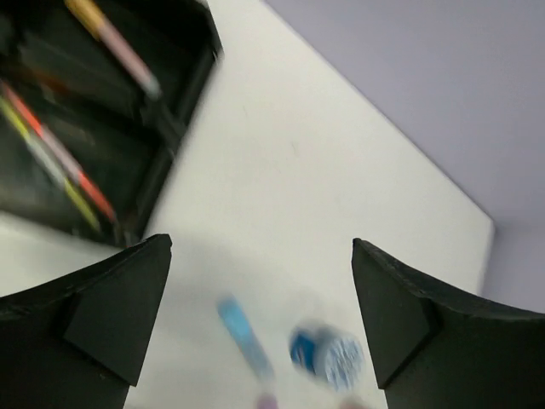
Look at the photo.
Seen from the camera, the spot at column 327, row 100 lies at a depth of 49.0 centimeters.
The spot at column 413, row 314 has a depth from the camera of 8.3 centimeters.
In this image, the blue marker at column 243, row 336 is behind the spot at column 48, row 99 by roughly 8.5 centimeters.
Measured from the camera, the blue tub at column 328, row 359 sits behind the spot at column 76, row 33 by 6.5 centimeters.
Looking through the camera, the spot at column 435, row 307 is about 7.4 centimeters away.
